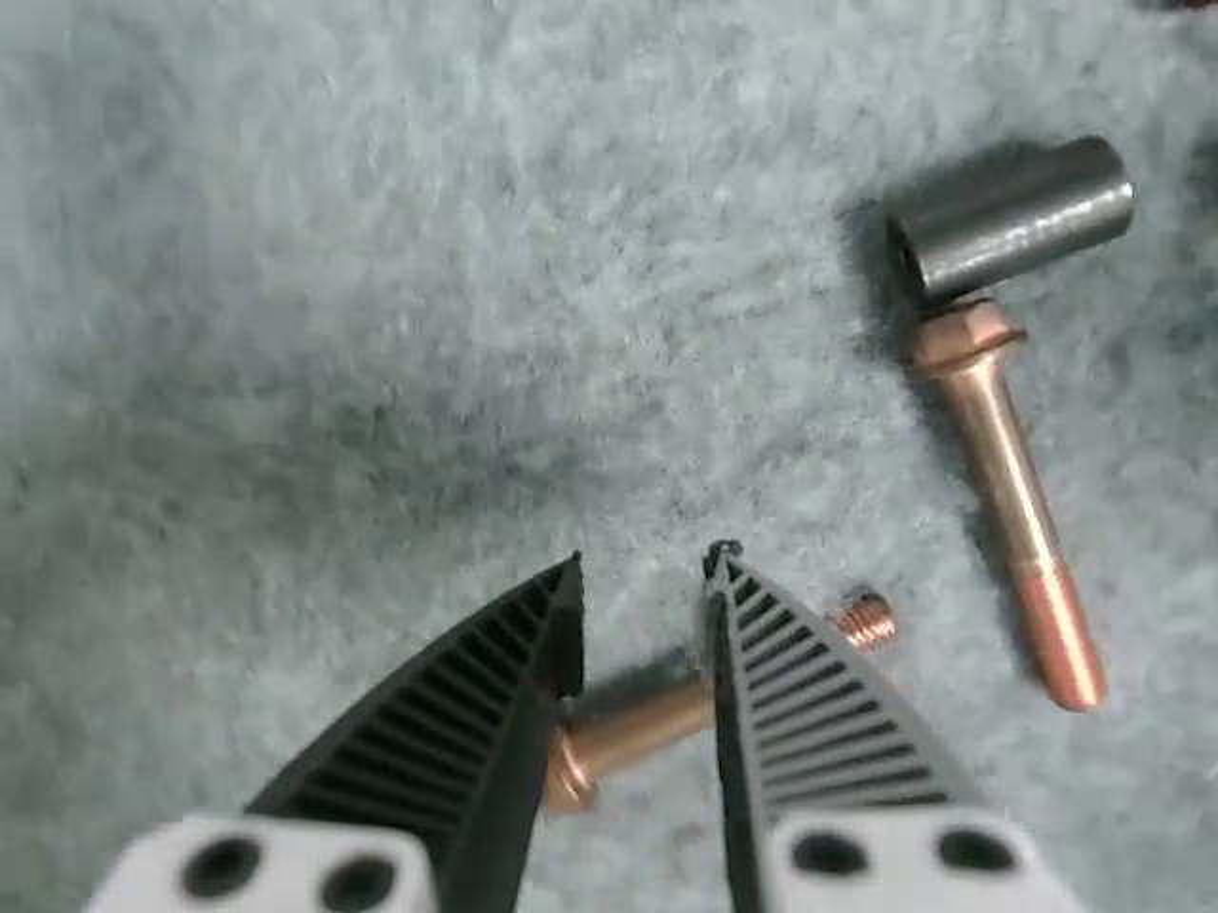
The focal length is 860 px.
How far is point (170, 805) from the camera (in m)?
0.181
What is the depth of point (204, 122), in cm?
17.3
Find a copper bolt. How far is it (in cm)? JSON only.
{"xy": [962, 347], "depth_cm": 14.2}
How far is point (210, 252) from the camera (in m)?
0.173
